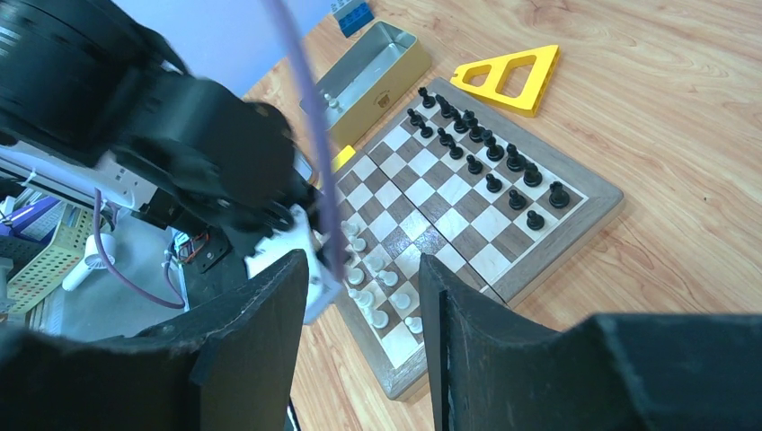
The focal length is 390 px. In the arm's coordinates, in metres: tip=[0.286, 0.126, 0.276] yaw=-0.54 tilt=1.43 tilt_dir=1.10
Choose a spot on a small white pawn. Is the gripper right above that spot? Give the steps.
Small white pawn: pixel (363, 298)
Spot straight below the gripper: (504, 364)
Offset right in the picture ≈ -0.133 m
Offset up in the picture ≈ 0.076 m
Picture right, in the arm's axes = (cos(yaw), sin(yaw)) = (cos(-0.54), sin(-0.54)) = (0.858, -0.514)
Picture up, in the arm's axes = (-sin(yaw), cos(yaw)) = (0.514, 0.858)
Move = offset right * picture right + offset up * picture up = -0.133 * (0.858, -0.514) + 0.076 * (0.514, 0.858) = (-0.075, 0.134) m
Goal = tip + move = (0.286, 0.126) + (-0.075, 0.134) = (0.211, 0.260) m
Distance to move = sqrt((-0.075)^2 + 0.134^2) = 0.154 m
Lined up (within 0.02 m)? 0.154 >= 0.02, so no
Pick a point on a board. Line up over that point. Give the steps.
Board: pixel (411, 193)
Spot straight below the gripper: (504, 364)
Offset right in the picture ≈ -0.071 m
Offset up in the picture ≈ 0.194 m
Picture right, in the arm's axes = (cos(yaw), sin(yaw)) = (cos(-0.54), sin(-0.54)) = (0.858, -0.514)
Picture up, in the arm's axes = (-sin(yaw), cos(yaw)) = (0.514, 0.858)
Move = offset right * picture right + offset up * picture up = -0.071 * (0.858, -0.514) + 0.194 * (0.514, 0.858) = (0.039, 0.203) m
Goal = tip + move = (0.286, 0.126) + (0.039, 0.203) = (0.325, 0.329) m
Distance to move = sqrt(0.039^2 + 0.203^2) = 0.207 m
Lined up before moving (within 0.02 m)? 0.207 >= 0.02, so no
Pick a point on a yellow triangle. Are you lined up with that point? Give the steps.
Yellow triangle: pixel (496, 66)
Spot straight below the gripper: (504, 364)
Offset right in the picture ≈ 0.054 m (as if seen from straight overhead; perspective puts the point's pixel left of the landing spot)
Offset up in the picture ≈ 0.351 m
Picture right, in the arm's axes = (cos(yaw), sin(yaw)) = (cos(-0.54), sin(-0.54)) = (0.858, -0.514)
Picture up, in the arm's axes = (-sin(yaw), cos(yaw)) = (0.514, 0.858)
Move = offset right * picture right + offset up * picture up = 0.054 * (0.858, -0.514) + 0.351 * (0.514, 0.858) = (0.227, 0.273) m
Goal = tip + move = (0.286, 0.126) + (0.227, 0.273) = (0.513, 0.399) m
Distance to move = sqrt(0.227^2 + 0.273^2) = 0.355 m
Lined up (within 0.02 m)? 0.355 >= 0.02, so no
